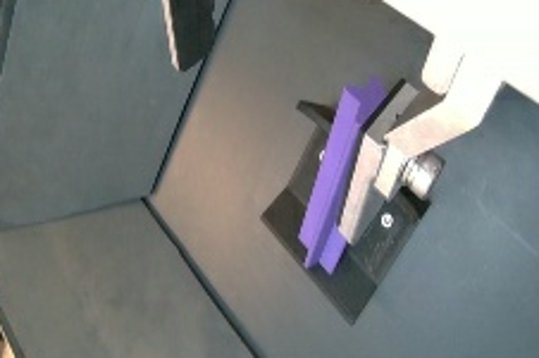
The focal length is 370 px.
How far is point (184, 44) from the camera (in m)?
0.15
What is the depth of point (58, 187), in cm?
49.1
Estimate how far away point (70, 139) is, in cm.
46.6
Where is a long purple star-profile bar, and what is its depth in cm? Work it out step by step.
Position in the image: (320, 235)
Endpoints: (316, 264), (363, 86)
Apparent size = √((363 − 316)² + (264 − 86)²) = 184 px
Real size ≈ 14.9 cm
Distance = focal length × real size ÷ apparent size = 370 × 14.9 ÷ 184 = 30.0 cm
